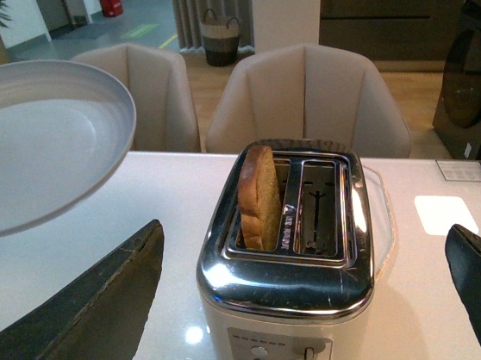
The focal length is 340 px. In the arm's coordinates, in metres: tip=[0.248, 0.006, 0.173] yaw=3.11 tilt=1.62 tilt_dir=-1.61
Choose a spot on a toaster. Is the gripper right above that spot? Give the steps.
Toaster: pixel (290, 249)
Going straight down, the gripper lands: below the picture
Error right in the picture ≈ 0.001 m
Error up in the picture ≈ 0.157 m
Picture right, in the arm's axes = (cos(yaw), sin(yaw)) = (cos(3.11), sin(3.11)) = (-1.000, 0.032)
Picture up, in the arm's axes = (-sin(yaw), cos(yaw)) = (-0.032, -1.000)
Move = error right · picture right + error up · picture up = 0.001 · (-1.000, 0.032) + 0.157 · (-0.032, -1.000) = (-0.006, -0.157) m
Goal = tip + move = (0.248, 0.006) + (-0.006, -0.157) = (0.242, -0.151) m
Length of the move = √((-0.006)² + (-0.157)²) = 0.157 m
Lined up (within 0.02 m)? 0.157 ≥ 0.02, so no
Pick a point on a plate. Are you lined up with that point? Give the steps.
Plate: pixel (51, 140)
Going straight down, the gripper lands: below the picture
Error right in the picture ≈ -0.218 m
Error up in the picture ≈ 0.210 m
Picture right, in the arm's axes = (cos(yaw), sin(yaw)) = (cos(3.11), sin(3.11)) = (-1.000, 0.032)
Picture up, in the arm's axes = (-sin(yaw), cos(yaw)) = (-0.032, -1.000)
Move = error right · picture right + error up · picture up = -0.218 · (-1.000, 0.032) + 0.210 · (-0.032, -1.000) = (0.211, -0.217) m
Goal = tip + move = (0.248, 0.006) + (0.211, -0.217) = (0.459, -0.211) m
Length of the move = √(0.211² + (-0.217)²) = 0.303 m
Lined up (within 0.02 m)? 0.303 ≥ 0.02, so no
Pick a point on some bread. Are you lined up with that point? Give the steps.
Bread: pixel (258, 196)
Going straight down, the gripper lands: below the picture
Error right in the picture ≈ -0.028 m
Error up in the picture ≈ 0.199 m
Picture right, in the arm's axes = (cos(yaw), sin(yaw)) = (cos(3.11), sin(3.11)) = (-1.000, 0.032)
Picture up, in the arm's axes = (-sin(yaw), cos(yaw)) = (-0.032, -1.000)
Move = error right · picture right + error up · picture up = -0.028 · (-1.000, 0.032) + 0.199 · (-0.032, -1.000) = (0.022, -0.200) m
Goal = tip + move = (0.248, 0.006) + (0.022, -0.200) = (0.270, -0.194) m
Length of the move = √(0.022² + (-0.200)²) = 0.201 m
Lined up (within 0.02 m)? 0.201 ≥ 0.02, so no
